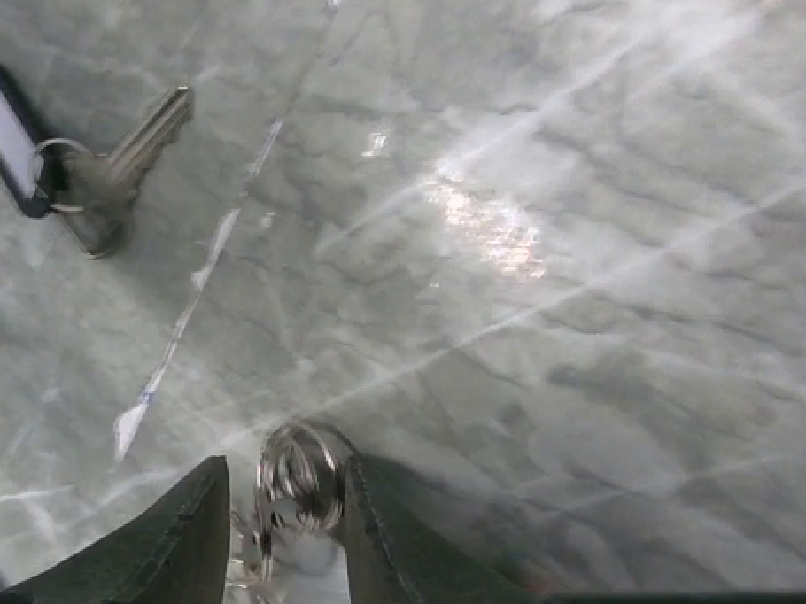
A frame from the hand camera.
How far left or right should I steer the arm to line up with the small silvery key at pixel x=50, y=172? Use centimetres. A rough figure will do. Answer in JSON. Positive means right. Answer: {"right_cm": -6}
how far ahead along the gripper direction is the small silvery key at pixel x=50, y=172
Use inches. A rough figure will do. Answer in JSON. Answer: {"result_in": 3}
